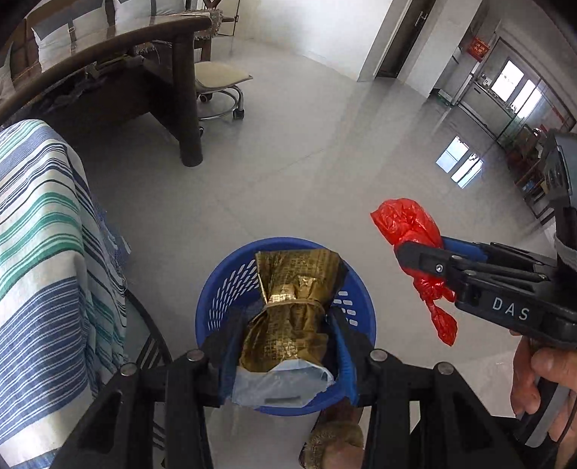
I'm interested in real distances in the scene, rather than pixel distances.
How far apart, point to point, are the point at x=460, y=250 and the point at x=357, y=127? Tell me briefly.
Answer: Around 116.6 centimeters, point to point.
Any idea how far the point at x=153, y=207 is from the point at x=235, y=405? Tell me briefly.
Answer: It's about 57.3 centimeters.
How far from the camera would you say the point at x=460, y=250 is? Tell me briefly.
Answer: That's 15.0 centimeters.
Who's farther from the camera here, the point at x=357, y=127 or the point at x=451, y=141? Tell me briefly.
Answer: The point at x=451, y=141 is more distant.
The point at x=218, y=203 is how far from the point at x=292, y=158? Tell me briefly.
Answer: Approximately 34.6 centimeters.
